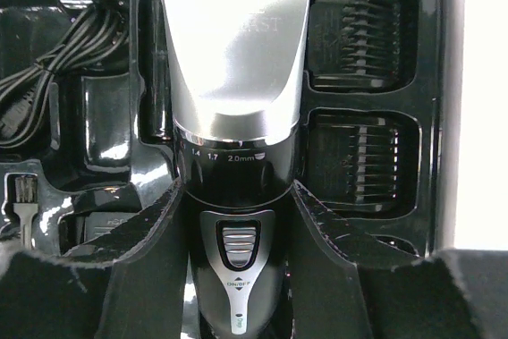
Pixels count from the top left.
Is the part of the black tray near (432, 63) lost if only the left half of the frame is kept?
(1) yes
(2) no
1
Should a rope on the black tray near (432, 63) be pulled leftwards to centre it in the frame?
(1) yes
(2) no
1
